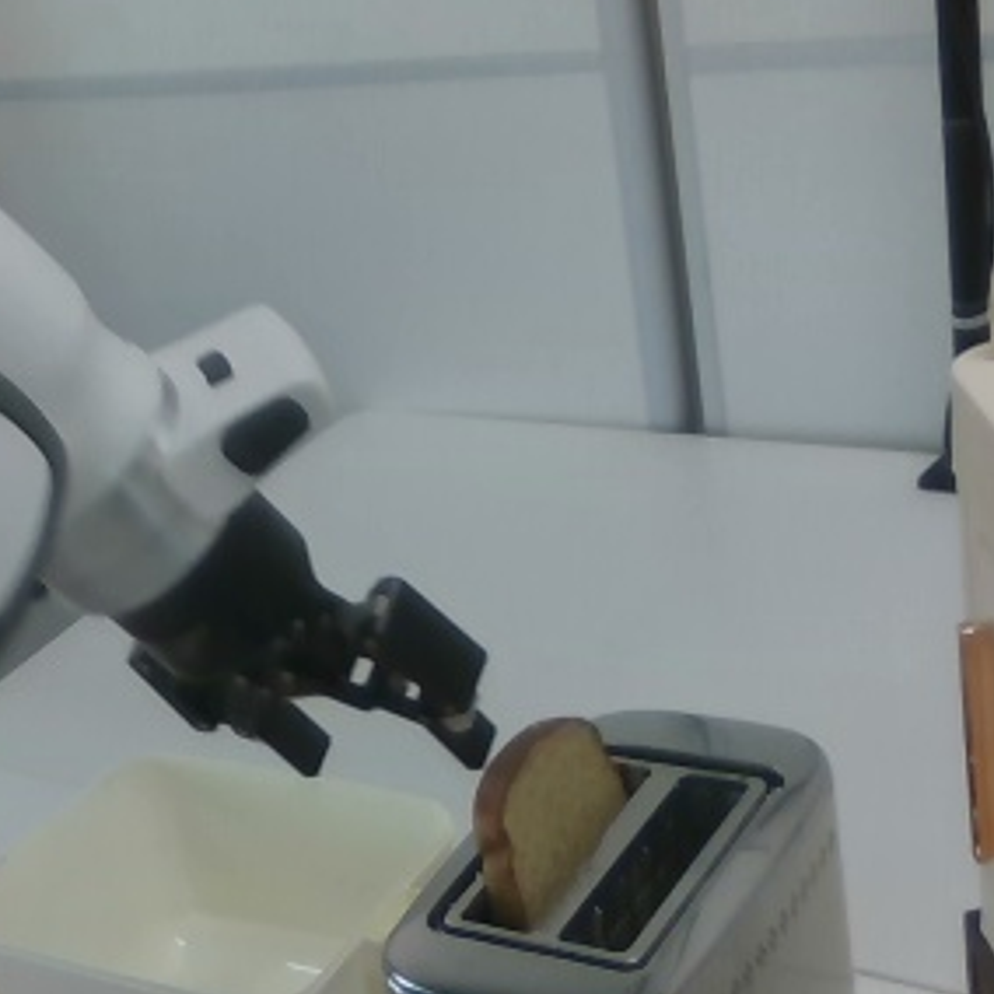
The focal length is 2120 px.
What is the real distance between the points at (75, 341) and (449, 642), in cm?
19.6
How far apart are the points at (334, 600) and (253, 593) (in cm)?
4.1
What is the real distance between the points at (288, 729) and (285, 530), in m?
0.13
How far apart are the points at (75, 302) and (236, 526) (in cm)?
10.6
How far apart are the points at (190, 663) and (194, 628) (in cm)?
2.2
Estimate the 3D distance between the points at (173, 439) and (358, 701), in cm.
14.6
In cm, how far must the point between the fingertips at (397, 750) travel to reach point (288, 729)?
4.9
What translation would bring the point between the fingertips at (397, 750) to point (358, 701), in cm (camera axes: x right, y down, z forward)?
-1.9, -1.7, -7.0
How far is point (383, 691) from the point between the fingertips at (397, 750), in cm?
7.6
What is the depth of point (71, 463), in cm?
72.5
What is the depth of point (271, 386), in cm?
74.7
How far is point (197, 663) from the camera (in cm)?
81.1
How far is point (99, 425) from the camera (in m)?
0.73
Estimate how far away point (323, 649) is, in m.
0.82
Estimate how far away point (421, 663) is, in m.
0.81
